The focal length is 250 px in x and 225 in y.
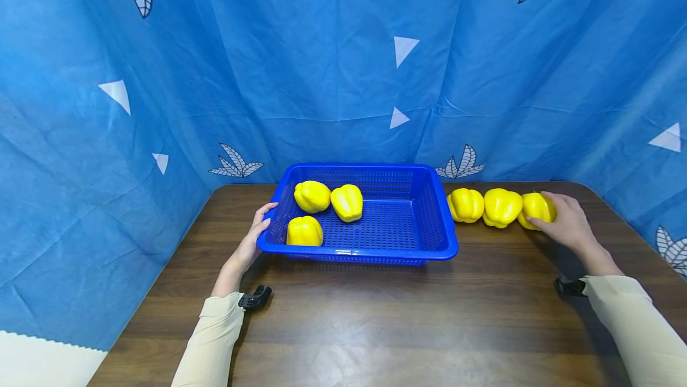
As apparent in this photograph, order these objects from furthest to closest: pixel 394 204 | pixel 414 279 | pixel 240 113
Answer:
1. pixel 394 204
2. pixel 240 113
3. pixel 414 279

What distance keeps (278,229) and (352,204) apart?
6.67 inches

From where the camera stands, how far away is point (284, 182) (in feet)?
1.789

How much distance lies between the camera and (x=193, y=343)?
35.4 cm

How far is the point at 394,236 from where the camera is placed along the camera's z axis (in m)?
0.543

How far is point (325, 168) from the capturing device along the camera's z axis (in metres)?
0.623

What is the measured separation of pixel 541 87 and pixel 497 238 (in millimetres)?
345

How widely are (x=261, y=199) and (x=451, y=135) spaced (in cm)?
49.5

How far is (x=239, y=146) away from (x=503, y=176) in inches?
27.37

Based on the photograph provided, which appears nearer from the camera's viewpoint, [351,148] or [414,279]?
[414,279]

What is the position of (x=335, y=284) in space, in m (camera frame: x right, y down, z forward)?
(-0.017, 0.196, 0.477)

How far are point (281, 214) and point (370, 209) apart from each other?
216mm

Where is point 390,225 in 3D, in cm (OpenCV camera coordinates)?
(10.6, 8.1, 56.6)

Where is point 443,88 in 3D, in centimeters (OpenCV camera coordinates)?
(20.0, -23.5, 50.0)

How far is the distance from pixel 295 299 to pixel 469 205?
1.367 feet

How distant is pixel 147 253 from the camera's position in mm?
476

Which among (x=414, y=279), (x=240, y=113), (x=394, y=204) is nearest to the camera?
(x=414, y=279)

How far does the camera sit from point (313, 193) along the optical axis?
21.45 inches

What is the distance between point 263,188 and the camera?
67.7cm

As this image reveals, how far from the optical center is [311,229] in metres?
0.482

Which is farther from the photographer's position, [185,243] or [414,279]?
[185,243]

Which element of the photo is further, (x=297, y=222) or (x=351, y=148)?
(x=351, y=148)

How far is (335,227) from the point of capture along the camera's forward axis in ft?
1.867
